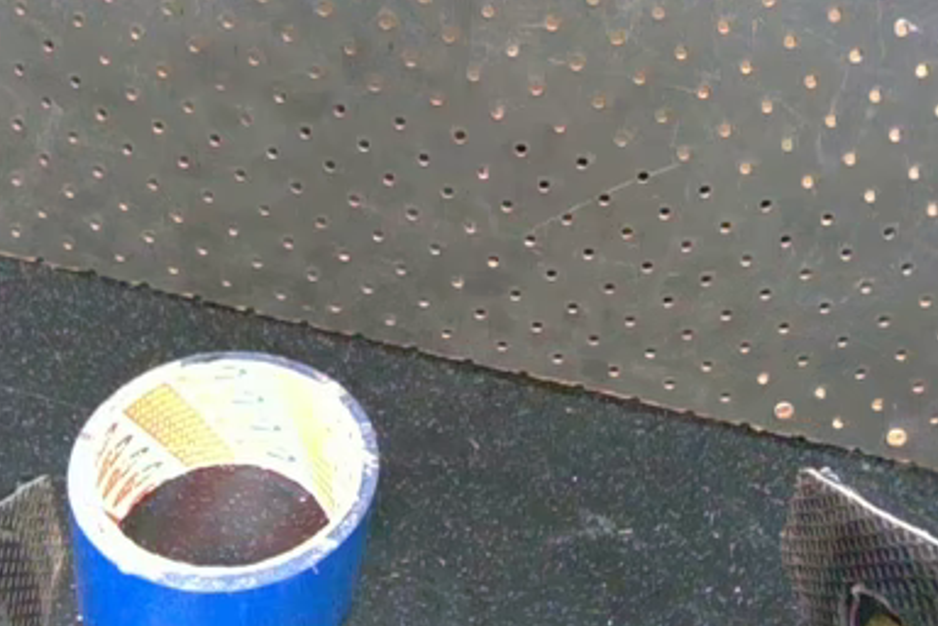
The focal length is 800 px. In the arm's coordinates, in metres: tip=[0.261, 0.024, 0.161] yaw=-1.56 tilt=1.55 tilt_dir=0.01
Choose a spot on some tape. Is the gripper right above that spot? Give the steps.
Tape: at (223, 512)
Going straight down, the gripper lands: below the picture
Offset right in the picture: about -0.046 m
Offset up in the picture: about 0.122 m
Picture right, in the arm's axes = (cos(yaw), sin(yaw)) = (cos(-1.56), sin(-1.56)) = (0.011, -1.000)
Picture up, in the arm's axes = (-sin(yaw), cos(yaw)) = (1.000, 0.011)
Move = offset right * picture right + offset up * picture up = -0.046 * (0.011, -1.000) + 0.122 * (1.000, 0.011) = (0.121, 0.047) m
Target = tip + move = (0.261, 0.024) + (0.121, 0.047) = (0.382, 0.071) m
Length of the move = sqrt(0.121^2 + 0.047^2) = 0.130 m
Lined up (within 0.02 m)? 0.130 >= 0.02, so no
